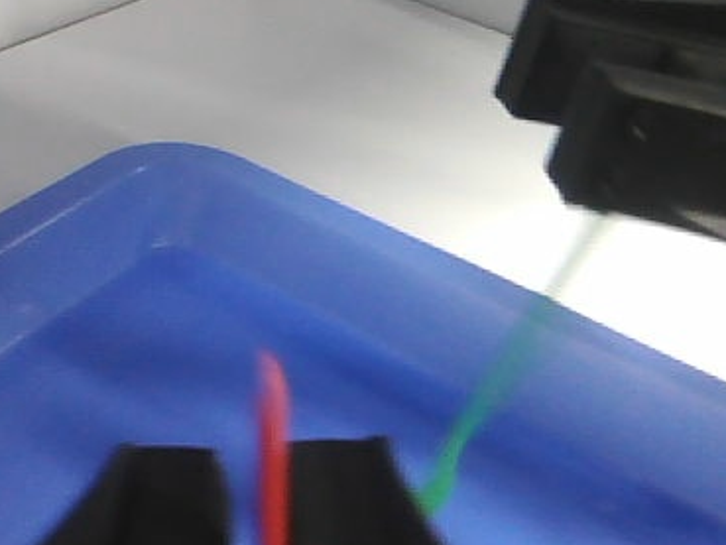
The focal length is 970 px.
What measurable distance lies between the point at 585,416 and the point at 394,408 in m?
0.056

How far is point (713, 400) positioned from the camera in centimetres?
28.6

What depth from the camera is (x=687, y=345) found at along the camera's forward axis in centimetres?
36.2

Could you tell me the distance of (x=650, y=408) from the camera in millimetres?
289

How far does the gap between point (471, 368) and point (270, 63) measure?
235 mm

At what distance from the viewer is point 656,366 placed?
0.960 ft

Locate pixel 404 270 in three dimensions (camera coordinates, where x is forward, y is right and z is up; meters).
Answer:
(0.312, 0.013, 0.001)

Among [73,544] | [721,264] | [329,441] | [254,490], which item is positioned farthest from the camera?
[721,264]

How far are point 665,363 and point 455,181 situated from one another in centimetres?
15.1

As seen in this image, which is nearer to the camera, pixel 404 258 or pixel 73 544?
pixel 73 544

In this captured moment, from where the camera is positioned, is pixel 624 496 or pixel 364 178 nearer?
pixel 624 496

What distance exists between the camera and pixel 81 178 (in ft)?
1.028

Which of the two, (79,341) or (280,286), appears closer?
(79,341)

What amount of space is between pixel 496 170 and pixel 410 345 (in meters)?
0.149

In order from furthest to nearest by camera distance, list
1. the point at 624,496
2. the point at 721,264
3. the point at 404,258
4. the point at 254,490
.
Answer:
the point at 721,264, the point at 404,258, the point at 624,496, the point at 254,490

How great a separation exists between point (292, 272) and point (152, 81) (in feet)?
0.547

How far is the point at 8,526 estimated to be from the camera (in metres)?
0.237

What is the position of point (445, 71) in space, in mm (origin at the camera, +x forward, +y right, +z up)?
(511, 42, 105)

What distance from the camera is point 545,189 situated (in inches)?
17.05

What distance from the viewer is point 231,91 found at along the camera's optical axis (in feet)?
1.485

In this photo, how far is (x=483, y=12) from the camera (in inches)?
22.34

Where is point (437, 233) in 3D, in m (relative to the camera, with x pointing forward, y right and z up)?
(0.389, 0.029, 0.016)

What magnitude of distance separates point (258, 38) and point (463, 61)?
0.360ft
